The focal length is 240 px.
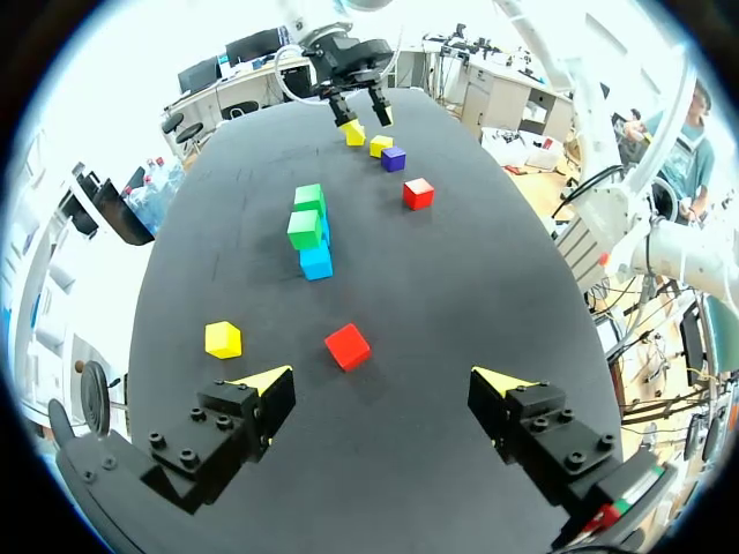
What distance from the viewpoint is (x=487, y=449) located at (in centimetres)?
17.9

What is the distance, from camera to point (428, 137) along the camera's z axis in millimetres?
435

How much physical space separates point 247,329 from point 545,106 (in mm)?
2659

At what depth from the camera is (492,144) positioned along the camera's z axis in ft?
4.898

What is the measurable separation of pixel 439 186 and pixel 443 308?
0.206 meters

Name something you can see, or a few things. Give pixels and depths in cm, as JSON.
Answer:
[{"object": "bench", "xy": [405, 381], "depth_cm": 21.7}]

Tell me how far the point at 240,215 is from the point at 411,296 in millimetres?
286

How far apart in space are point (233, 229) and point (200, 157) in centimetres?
38.3

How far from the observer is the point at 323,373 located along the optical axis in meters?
0.220

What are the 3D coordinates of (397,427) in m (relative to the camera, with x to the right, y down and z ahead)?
(0.016, 0.134, 0.195)

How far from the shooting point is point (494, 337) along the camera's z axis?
23.7cm

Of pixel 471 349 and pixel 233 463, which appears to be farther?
pixel 471 349

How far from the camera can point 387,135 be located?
43.6 cm

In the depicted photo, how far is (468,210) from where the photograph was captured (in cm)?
32.7

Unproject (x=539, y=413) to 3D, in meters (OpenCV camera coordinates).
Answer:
(0.055, 0.045, 0.061)

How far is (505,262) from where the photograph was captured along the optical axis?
28.5 centimetres

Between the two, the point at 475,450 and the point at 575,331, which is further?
the point at 575,331

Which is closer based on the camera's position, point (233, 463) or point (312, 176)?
point (233, 463)
